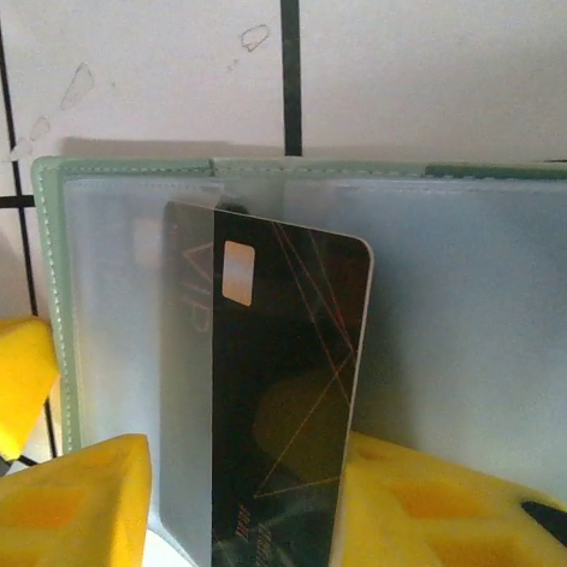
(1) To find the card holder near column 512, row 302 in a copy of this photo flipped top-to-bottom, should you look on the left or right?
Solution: Right.
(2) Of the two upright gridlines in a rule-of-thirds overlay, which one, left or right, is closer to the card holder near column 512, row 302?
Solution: Right.
